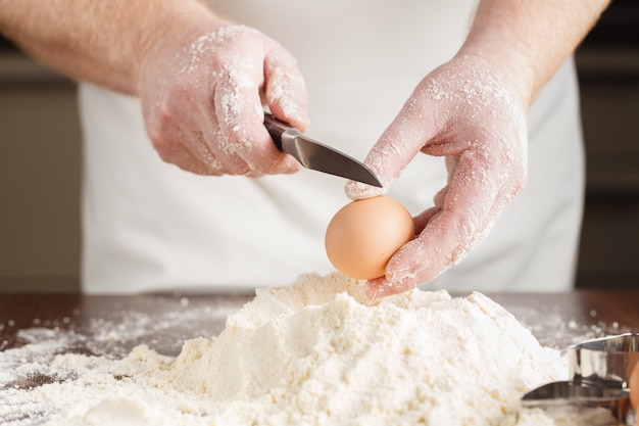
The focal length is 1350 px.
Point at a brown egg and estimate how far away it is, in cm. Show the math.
Location: (367, 236)
Edges: (332, 263), (405, 207)
Span in the image = √((405 - 332)² + (263 - 207)²) = 92 px
True span ≈ 5.7 cm
Distance from the camera = focal length × true span / span in the image = 1350 × 5.7 / 92 = 83.6 cm
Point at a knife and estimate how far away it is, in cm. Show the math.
Location: (316, 153)
Edges: (264, 125), (381, 186)
Span in the image = √((381 - 264)² + (186 - 125)²) = 132 px
True span ≈ 8.2 cm
Distance from the camera = focal length × true span / span in the image = 1350 × 8.2 / 132 = 83.9 cm
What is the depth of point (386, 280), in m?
0.838
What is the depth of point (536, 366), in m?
0.815
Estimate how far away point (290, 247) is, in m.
1.214
